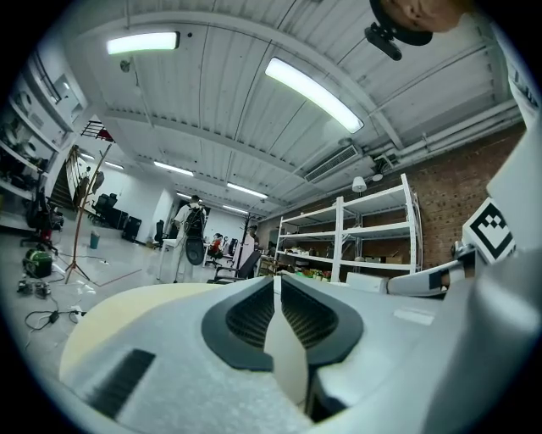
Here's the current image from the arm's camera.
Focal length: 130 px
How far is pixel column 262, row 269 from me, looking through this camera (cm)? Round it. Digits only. 368
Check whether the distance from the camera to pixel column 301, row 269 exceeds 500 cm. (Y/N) N
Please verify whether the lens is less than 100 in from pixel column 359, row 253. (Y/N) Y
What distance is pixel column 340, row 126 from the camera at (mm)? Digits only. 1620
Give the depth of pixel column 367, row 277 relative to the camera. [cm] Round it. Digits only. 122
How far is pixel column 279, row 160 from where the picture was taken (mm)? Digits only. 2681
